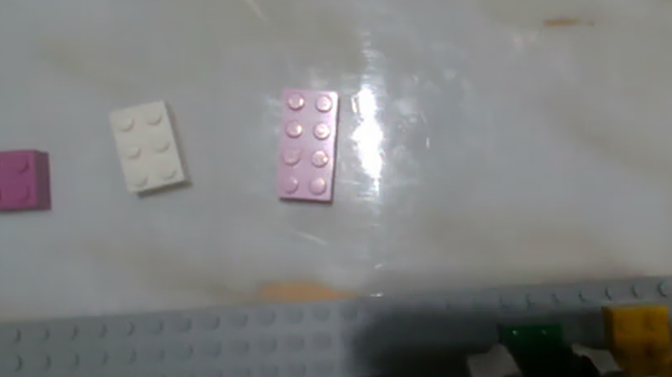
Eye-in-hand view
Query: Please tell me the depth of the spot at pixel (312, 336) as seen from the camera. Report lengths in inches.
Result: about 8.6 inches
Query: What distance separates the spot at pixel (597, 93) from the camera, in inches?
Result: about 8.8 inches
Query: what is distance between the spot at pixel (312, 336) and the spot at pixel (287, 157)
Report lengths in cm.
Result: about 5.3 centimeters
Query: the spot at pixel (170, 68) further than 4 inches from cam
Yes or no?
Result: yes
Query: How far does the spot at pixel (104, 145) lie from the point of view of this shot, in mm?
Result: about 228 millimeters
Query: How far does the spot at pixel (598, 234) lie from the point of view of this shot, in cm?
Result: about 22.0 centimeters
